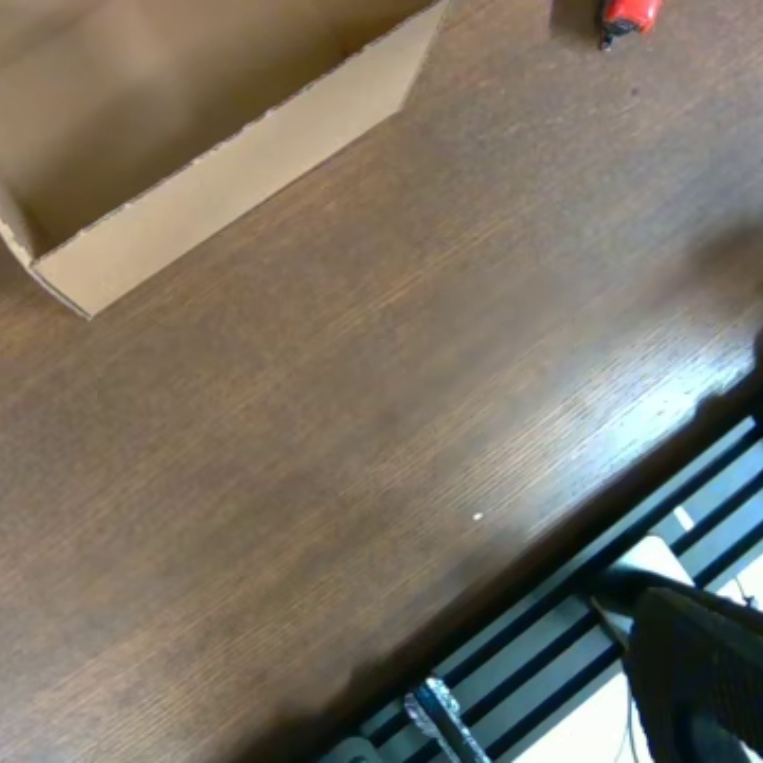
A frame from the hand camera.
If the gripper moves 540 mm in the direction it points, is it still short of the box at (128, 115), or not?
No.
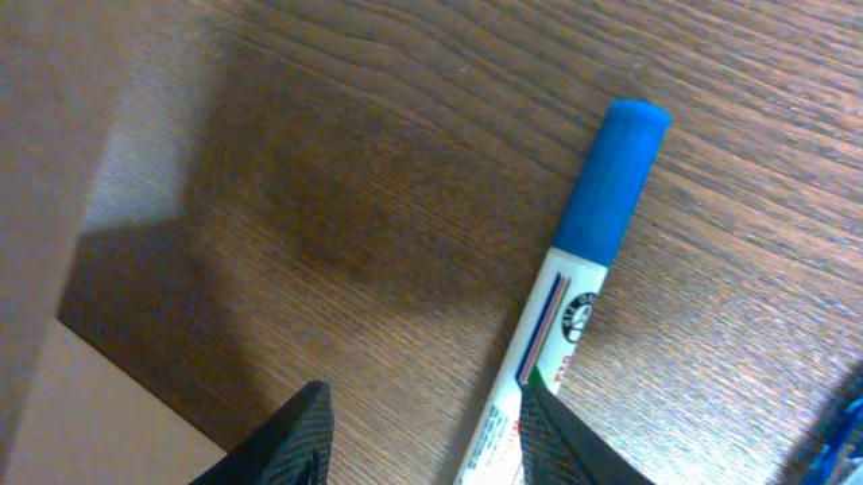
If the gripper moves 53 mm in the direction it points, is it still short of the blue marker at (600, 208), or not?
No.
